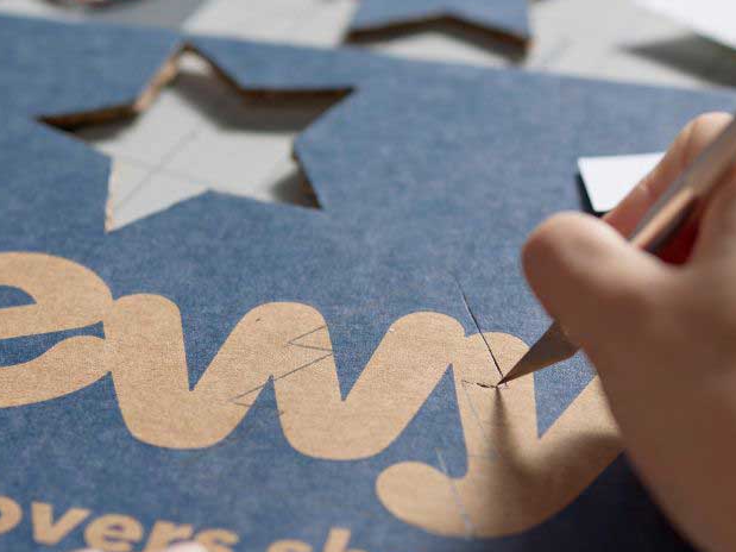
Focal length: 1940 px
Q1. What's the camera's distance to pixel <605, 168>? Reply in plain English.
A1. Relative to the camera, pixel <605, 168> sits at a depth of 50.4 centimeters.

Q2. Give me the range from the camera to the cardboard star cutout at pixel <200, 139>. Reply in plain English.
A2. The cardboard star cutout at pixel <200, 139> lies at roughly 53.1 centimeters from the camera.

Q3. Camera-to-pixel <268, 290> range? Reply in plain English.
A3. The estimated depth of pixel <268, 290> from the camera is 47.5 centimeters.

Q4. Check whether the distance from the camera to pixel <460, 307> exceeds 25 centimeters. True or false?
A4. true

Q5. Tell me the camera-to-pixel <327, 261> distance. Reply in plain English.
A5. The camera sees pixel <327, 261> at a depth of 48.2 centimeters.

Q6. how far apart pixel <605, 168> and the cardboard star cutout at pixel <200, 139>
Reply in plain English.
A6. The Euclidean distance from pixel <605, 168> to the cardboard star cutout at pixel <200, 139> measures 11.3 centimeters.

